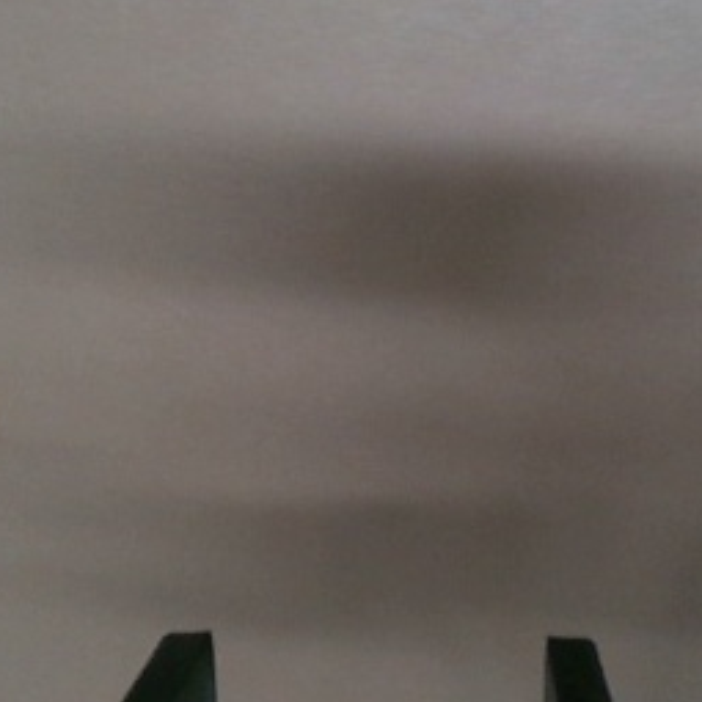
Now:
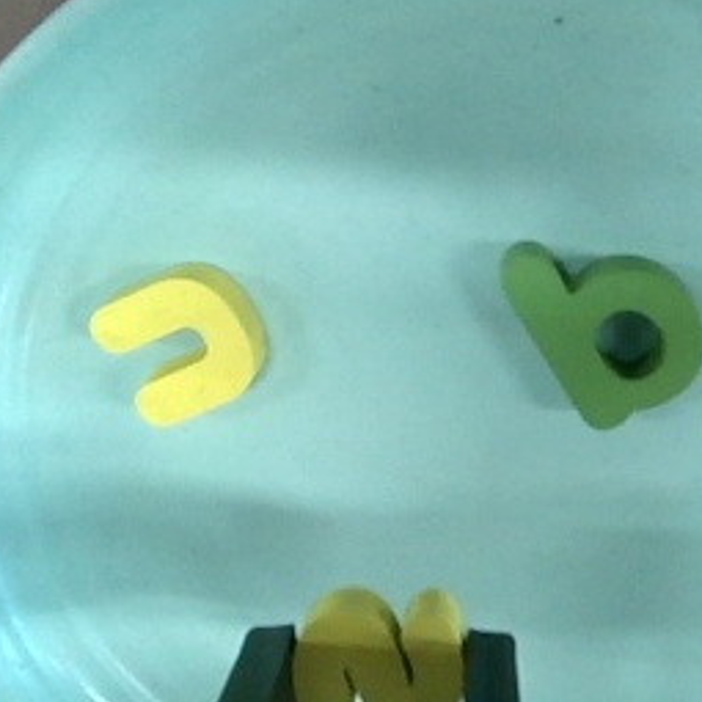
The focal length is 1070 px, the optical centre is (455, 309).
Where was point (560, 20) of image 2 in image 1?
out of view
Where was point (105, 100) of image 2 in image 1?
out of view
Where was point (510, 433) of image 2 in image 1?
out of view
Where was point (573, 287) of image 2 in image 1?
out of view
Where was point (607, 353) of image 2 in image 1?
out of view
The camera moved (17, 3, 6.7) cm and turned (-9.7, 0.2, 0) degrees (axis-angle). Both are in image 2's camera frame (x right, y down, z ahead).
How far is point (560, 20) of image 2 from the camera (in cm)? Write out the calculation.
Same point in image 1: out of view, so can't triangulate
Estimated depth ~ 15.2 cm
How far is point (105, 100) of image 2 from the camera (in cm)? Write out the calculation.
Same point in image 1: out of view, so can't triangulate
Estimated depth ~ 15.3 cm
